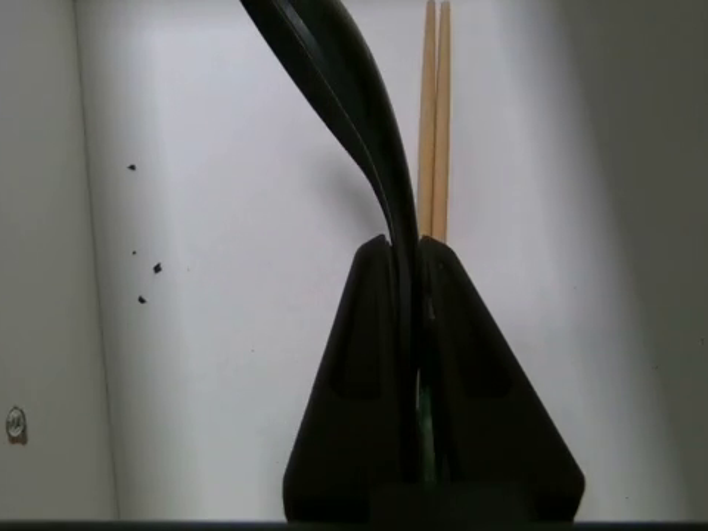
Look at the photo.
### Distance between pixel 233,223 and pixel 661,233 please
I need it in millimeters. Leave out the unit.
180

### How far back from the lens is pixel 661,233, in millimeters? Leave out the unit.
197

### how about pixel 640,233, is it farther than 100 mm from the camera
Yep.

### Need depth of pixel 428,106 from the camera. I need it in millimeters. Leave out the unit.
207

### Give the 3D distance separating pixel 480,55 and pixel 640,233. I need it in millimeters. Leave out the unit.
104

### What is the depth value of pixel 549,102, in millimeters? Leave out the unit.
207

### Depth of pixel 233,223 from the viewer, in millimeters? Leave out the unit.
202

